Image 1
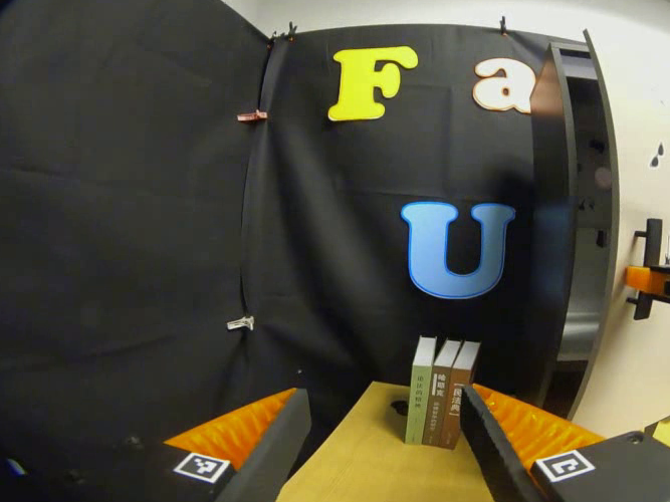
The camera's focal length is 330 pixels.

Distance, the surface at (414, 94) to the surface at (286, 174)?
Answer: About 47.9 cm
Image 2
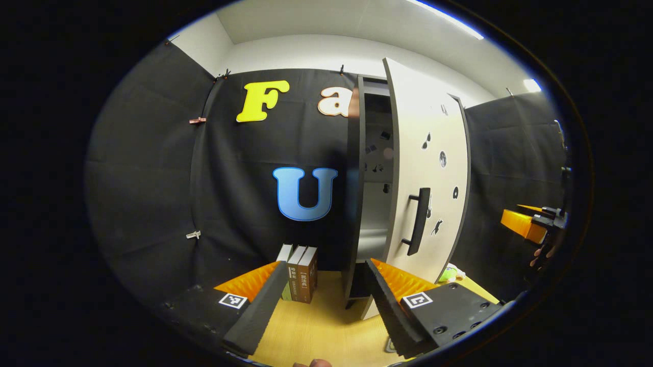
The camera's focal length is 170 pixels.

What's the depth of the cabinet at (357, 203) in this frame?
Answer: About 41.8 cm
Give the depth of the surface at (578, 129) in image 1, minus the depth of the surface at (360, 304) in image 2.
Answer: 9.9 cm
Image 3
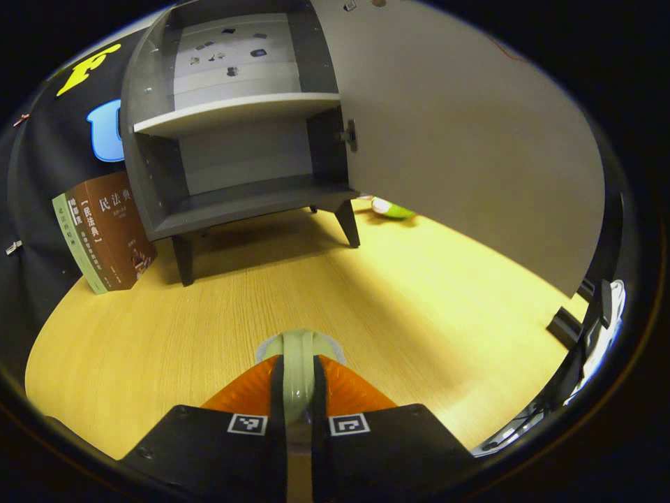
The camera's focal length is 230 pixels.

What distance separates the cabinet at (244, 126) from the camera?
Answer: About 43.3 cm
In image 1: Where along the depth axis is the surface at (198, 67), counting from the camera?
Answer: About 65.9 cm
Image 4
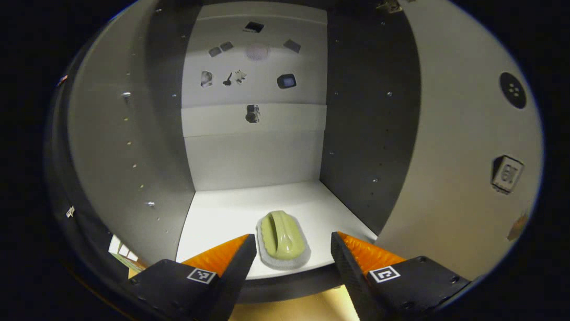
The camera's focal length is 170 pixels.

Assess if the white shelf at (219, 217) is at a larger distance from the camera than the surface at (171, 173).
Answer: Yes
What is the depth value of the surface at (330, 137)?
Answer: About 41.5 cm
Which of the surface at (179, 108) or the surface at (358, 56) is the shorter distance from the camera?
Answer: The surface at (358, 56)
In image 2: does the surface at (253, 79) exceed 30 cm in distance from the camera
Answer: Yes
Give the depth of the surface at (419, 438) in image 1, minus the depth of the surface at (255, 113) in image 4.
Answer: 24.2 cm
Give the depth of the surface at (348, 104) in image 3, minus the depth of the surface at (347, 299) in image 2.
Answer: -16.8 cm
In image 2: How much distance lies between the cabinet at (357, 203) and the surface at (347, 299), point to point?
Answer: About 41.4 cm
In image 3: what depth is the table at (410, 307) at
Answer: About 28.5 cm
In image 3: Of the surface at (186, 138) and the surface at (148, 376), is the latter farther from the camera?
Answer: No
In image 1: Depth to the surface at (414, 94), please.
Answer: About 85.3 cm
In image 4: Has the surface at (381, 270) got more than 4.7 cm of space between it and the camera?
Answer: Yes
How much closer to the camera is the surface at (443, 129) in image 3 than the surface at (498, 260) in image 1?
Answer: 67.1 cm
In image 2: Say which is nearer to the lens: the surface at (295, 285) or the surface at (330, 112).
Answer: The surface at (295, 285)
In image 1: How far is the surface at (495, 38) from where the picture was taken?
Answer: About 75.3 cm
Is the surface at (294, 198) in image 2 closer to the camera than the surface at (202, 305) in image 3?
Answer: No
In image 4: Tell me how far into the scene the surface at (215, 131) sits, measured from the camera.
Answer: About 37.4 cm
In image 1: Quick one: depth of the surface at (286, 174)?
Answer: About 93.8 cm
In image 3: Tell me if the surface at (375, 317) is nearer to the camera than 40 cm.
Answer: Yes
